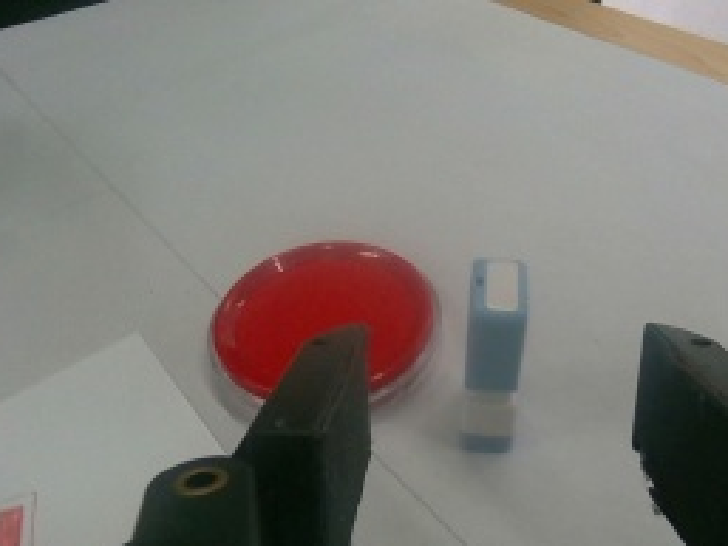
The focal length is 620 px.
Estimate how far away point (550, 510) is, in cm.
17.8
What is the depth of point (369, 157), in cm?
30.8
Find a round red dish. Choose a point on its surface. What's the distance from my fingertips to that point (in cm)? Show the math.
Where the fingertips would meet: at (497, 374), depth ≈ 11.2 cm
Round red dish: at (324, 287), depth ≈ 22.4 cm
Forward = object depth - fingertip depth = 22.4 - 11.2 = 11.2 cm
Right of the fingertips ≈ -5.4 cm
Down from the fingertips ≈ -2.5 cm
Total distance = sqrt(forward^2 + right^2 + down^2) = sqrt(11.2^2 + (-5.4)^2 + (-2.5)^2) = 12.7 cm
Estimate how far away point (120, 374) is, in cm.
21.5
